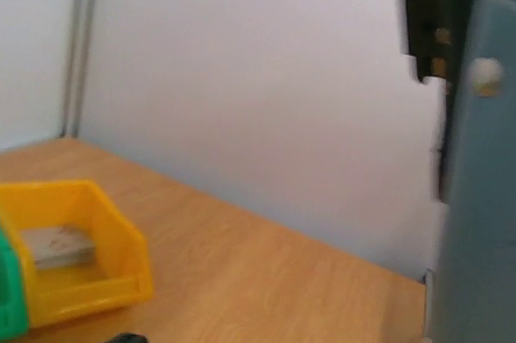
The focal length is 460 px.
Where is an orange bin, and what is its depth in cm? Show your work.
Position in the image: (117, 280)
Edges: (17, 254), (133, 226)
Apparent size = √((133 - 17)² + (254 - 226)²) = 119 px
True size ≈ 12.2 cm
Depth = focal length · true size / apparent size = 460 · 12.2 / 119 = 47.2 cm
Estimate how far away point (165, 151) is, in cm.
83.8
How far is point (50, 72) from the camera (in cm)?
78.7
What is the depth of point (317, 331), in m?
0.567
